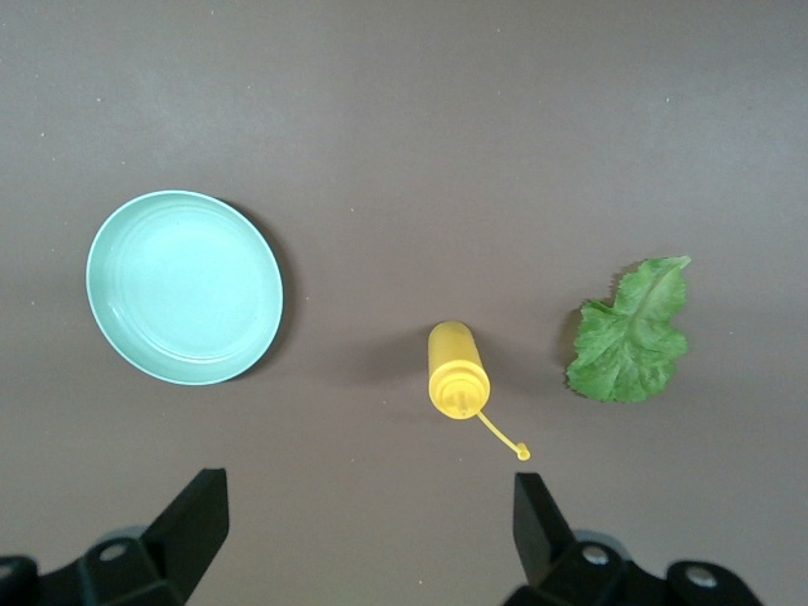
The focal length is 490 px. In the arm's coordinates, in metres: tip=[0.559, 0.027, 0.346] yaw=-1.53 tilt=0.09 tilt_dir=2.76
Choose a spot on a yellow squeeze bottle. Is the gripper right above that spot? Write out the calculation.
Yellow squeeze bottle: at (458, 379)
Going straight down, the gripper lands at: (405, 297)
Gap right in the picture: about 0.045 m
Gap up in the picture: about -0.036 m
Picture right, in the arm's axes = (cos(yaw), sin(yaw)) = (cos(-1.53), sin(-1.53)) = (0.041, -0.999)
Picture up, in the arm's axes = (-sin(yaw), cos(yaw)) = (0.999, 0.041)
Move = gap right * picture right + gap up * picture up = 0.045 * (0.041, -0.999) + (-0.036) * (0.999, 0.041) = (-0.034, -0.046) m
New position = tip + move = (0.559, 0.027) + (-0.034, -0.046) = (0.525, -0.019) m
Length of the move = sqrt((-0.034)^2 + (-0.046)^2) = 0.057 m
Lined up (within 0.02 m)? 0.057 >= 0.02, so no
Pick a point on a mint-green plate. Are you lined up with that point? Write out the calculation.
Mint-green plate: at (186, 289)
Going straight down, the gripper lands at: (405, 297)
Gap right in the picture: about -0.228 m
Gap up in the picture: about 0.011 m
Picture right, in the arm's axes = (cos(yaw), sin(yaw)) = (cos(-1.53), sin(-1.53)) = (0.041, -0.999)
Picture up, in the arm's axes = (-sin(yaw), cos(yaw)) = (0.999, 0.041)
Move = gap right * picture right + gap up * picture up = -0.228 * (0.041, -0.999) + 0.011 * (0.999, 0.041) = (0.002, 0.228) m
New position = tip + move = (0.559, 0.027) + (0.002, 0.228) = (0.561, 0.255) m
Length of the move = sqrt(0.002^2 + 0.228^2) = 0.228 m
Lined up (within 0.02 m)? 0.228 >= 0.02, so no
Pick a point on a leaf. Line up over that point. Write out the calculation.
Leaf: at (629, 346)
Going straight down, the gripper lands at: (405, 297)
Gap right in the picture: about 0.231 m
Gap up in the picture: about -0.051 m
Picture right, in the arm's axes = (cos(yaw), sin(yaw)) = (cos(-1.53), sin(-1.53)) = (0.041, -0.999)
Picture up, in the arm's axes = (-sin(yaw), cos(yaw)) = (0.999, 0.041)
Move = gap right * picture right + gap up * picture up = 0.231 * (0.041, -0.999) + (-0.051) * (0.999, 0.041) = (-0.041, -0.233) m
New position = tip + move = (0.559, 0.027) + (-0.041, -0.233) = (0.518, -0.206) m
Length of the move = sqrt((-0.041)^2 + (-0.233)^2) = 0.237 m
Lined up to begin with (within 0.02 m)? 0.237 >= 0.02, so no
